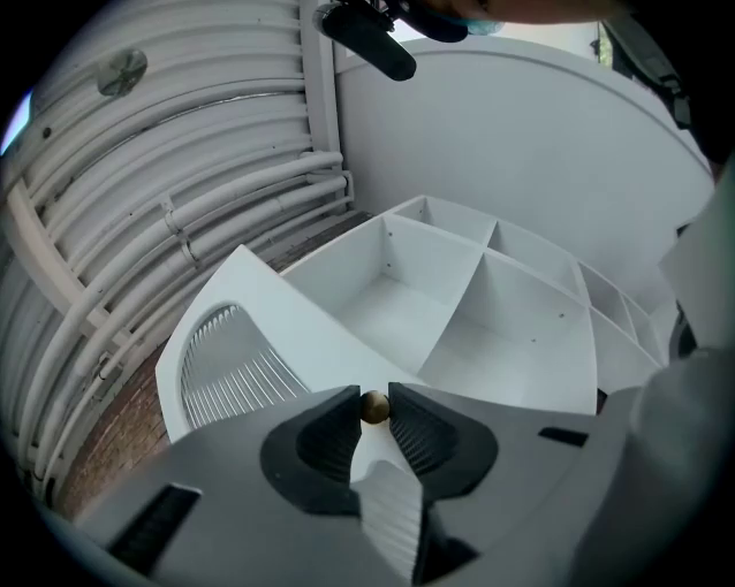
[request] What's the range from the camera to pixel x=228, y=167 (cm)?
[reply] 75.0
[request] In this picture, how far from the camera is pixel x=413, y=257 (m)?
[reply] 0.552
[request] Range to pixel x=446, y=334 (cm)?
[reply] 50.4
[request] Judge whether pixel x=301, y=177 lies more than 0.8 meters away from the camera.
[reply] Yes
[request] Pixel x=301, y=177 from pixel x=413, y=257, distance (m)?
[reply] 1.191
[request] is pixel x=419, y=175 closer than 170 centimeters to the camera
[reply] Yes
